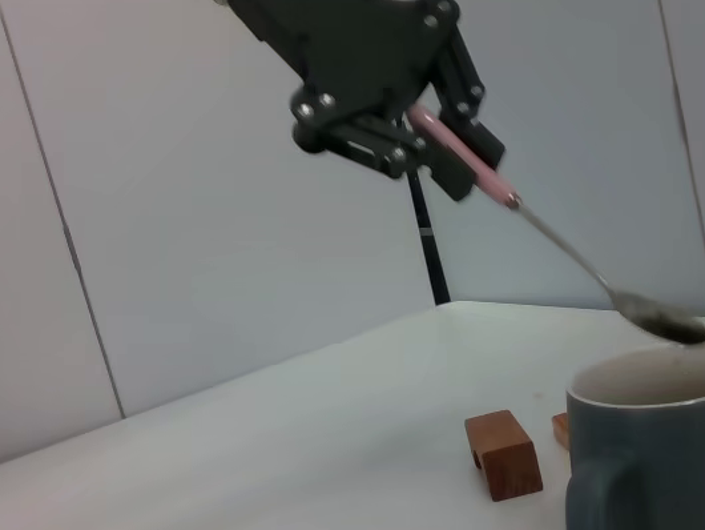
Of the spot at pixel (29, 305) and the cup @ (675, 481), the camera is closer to the cup @ (675, 481).
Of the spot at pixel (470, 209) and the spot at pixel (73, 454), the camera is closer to the spot at pixel (73, 454).
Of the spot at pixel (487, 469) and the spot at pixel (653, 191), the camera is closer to the spot at pixel (487, 469).
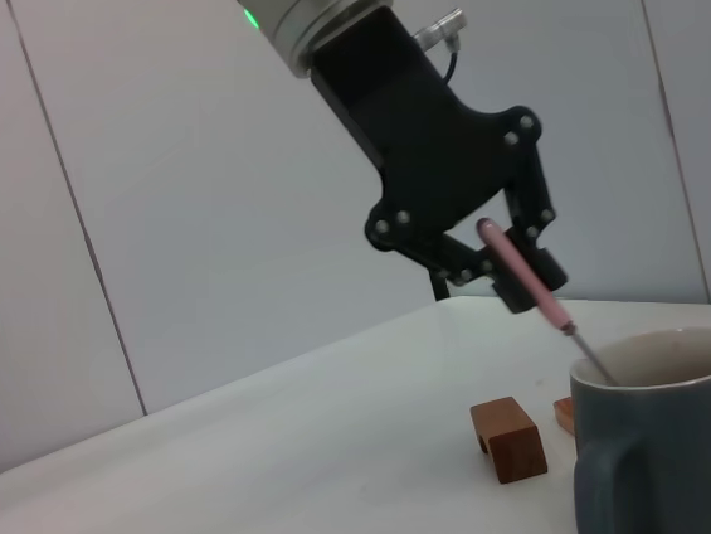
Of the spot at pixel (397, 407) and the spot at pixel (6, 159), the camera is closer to the spot at pixel (397, 407).
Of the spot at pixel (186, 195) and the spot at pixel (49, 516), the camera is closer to the spot at pixel (49, 516).
